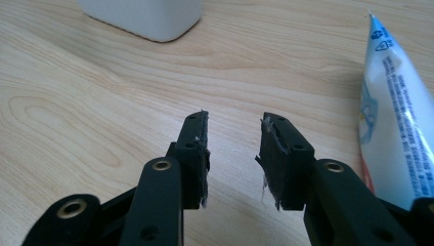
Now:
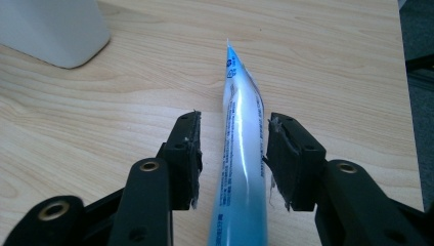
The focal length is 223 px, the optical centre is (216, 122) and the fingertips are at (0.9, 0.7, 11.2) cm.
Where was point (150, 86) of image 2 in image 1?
[252, 65]
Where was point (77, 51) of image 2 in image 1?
[174, 24]
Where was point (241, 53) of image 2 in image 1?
[348, 39]
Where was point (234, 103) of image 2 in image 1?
[401, 76]
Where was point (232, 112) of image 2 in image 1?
[402, 86]
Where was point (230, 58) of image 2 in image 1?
[379, 29]
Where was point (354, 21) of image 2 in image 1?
out of view
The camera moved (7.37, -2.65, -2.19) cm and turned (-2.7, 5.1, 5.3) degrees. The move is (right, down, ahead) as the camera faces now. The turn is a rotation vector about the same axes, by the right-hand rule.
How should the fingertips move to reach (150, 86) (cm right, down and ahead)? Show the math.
Same point in image 1: (252, 65)
Lens distortion: small
With the camera's turn undone = (252, 65) rotated by (2.7, -5.1, -5.3) degrees = (226, 52)
Disparity in x = 226 - 150 = 76 px
Pixels from centre = 226 - 216 = 10 px
Depth = (focal length * move right - pixels from centre * move ahead) / disparity = (223 * 7.37 - 10 * (-2.19)) / 76 = (1643.51 - (-21.9)) / 76 = 1665.41 / 76 = 21.9 cm
Right of the camera = (x - centre x) * depth / focal length = (150 - 216) * 21.9 / 223 = -6.5 cm
Down from the camera = (y - centre y) * depth / focal length = (86 - 122) * 21.9 / 223 = -3.5 cm
From the fingertips = (right, down, depth) - fingertips = (-6.5, -3.5, 21.9) - (0.9, 0.7, 11.2) = (-7.4, -4.2, 10.7) cm
Between the fingers? no
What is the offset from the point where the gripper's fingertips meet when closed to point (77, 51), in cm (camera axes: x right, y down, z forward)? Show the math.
Same point in image 1: (174, 24)
Lens distortion: small
With the camera's turn undone = (174, 24) rotated by (2.7, -5.1, -5.3) degrees = (142, 14)
Disparity in x = 142 - 77 = 65 px
Pixels from centre = 142 - 216 = -74 px
Depth = (focal length * move right - pixels from centre * move ahead) / disparity = (223 * 7.37 - (-74) * (-2.19)) / 65 = (1643.51 - 162.06) / 65 = 1481.45 / 65 = 22.8 cm
Right of the camera ≈ -14.4 cm
Down from the camera ≈ -7.3 cm
From the fingertips = (right, down, depth) - fingertips = (-14.4, -7.3, 22.8) - (0.9, 0.7, 11.2) = (-15.3, -8.0, 11.6) cm
Between the fingers? no
